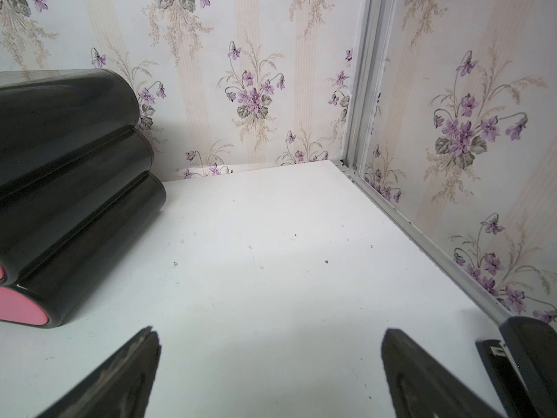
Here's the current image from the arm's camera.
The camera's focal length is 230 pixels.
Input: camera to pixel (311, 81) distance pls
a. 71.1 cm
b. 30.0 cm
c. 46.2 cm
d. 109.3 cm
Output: c
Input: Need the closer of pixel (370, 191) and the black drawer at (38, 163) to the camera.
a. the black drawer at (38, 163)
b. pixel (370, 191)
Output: a
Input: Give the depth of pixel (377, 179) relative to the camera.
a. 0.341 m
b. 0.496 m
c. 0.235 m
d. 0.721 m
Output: b
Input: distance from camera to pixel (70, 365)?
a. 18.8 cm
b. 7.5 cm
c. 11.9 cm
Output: a
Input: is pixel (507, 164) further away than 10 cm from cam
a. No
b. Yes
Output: b
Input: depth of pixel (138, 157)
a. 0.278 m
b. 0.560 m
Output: a
